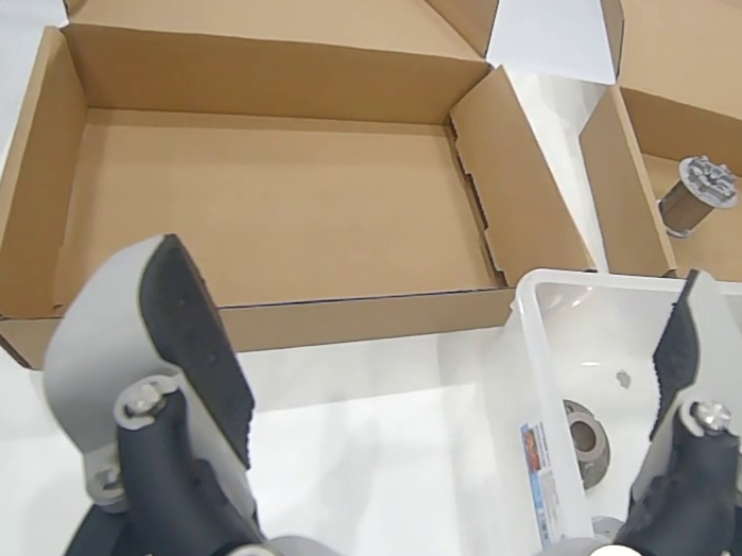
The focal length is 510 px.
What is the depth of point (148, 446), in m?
0.075
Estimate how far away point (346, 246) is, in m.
0.364
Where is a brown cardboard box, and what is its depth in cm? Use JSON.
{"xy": [277, 87], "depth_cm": 39.3}
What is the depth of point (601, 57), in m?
1.701
